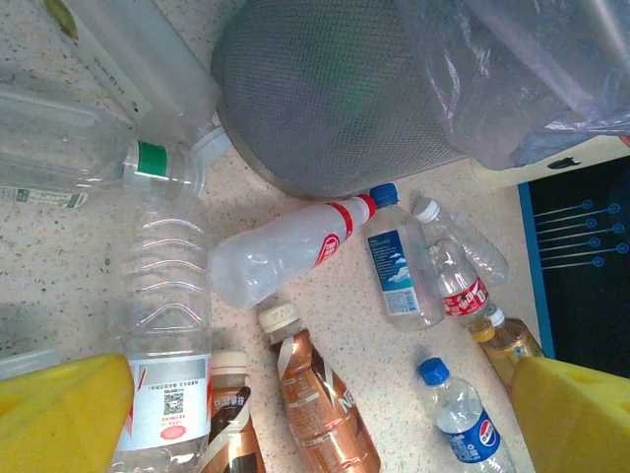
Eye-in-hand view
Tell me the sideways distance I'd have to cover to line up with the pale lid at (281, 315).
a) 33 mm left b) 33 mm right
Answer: a)
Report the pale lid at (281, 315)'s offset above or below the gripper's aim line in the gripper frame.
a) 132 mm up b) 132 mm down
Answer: b)
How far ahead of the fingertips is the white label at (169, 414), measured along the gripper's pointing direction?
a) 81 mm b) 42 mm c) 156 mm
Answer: a)
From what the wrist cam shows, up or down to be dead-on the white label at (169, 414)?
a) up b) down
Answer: b)
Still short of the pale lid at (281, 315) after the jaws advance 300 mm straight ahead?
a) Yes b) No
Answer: b)
